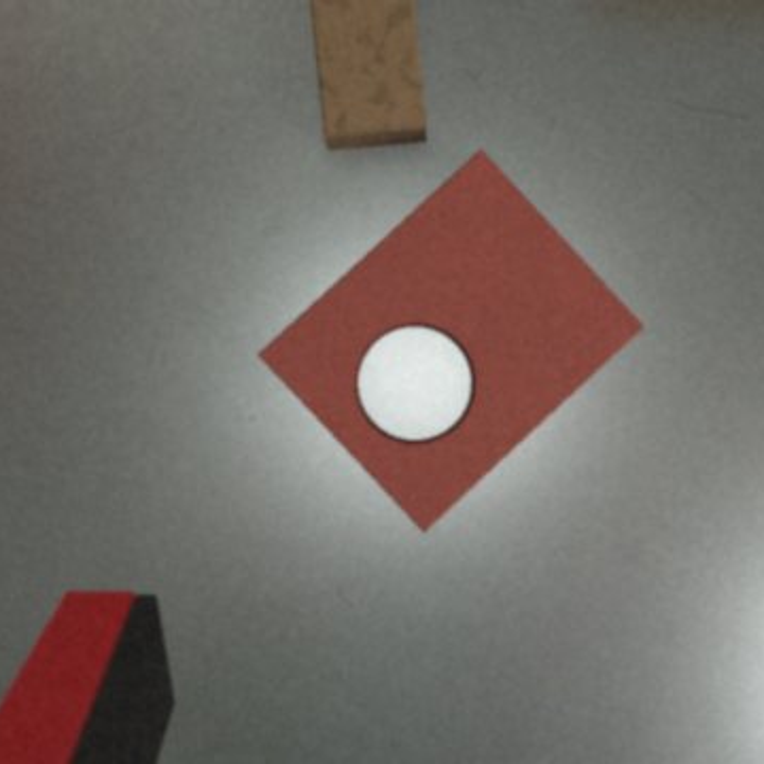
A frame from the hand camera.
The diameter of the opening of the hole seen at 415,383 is 2.6cm.
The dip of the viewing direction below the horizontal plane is 88°.
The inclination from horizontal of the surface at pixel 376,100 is 0°.
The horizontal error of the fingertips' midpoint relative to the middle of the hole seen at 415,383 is 3.0cm.
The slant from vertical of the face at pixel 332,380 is 90°.
